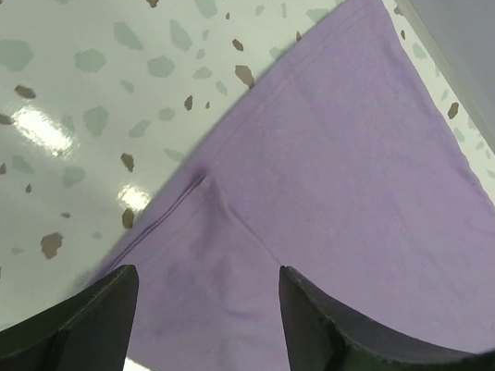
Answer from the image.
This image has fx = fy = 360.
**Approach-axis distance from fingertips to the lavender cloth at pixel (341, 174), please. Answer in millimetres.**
Approx. 155 millimetres.

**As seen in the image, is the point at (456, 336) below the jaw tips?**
Yes.

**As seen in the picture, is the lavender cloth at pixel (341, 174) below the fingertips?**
No.

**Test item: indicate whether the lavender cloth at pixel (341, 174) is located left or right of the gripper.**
Right.

